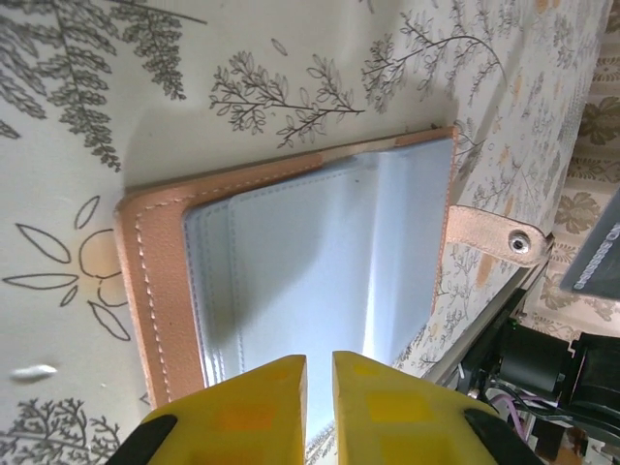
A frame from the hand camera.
offset fingertips→the card holder at pixel (306, 254), gripper frame, all three axes
Roughly is fine. Say it as you would aloud. -> Left: four millimetres / up: nineteen millimetres / forward: twenty-six millimetres.
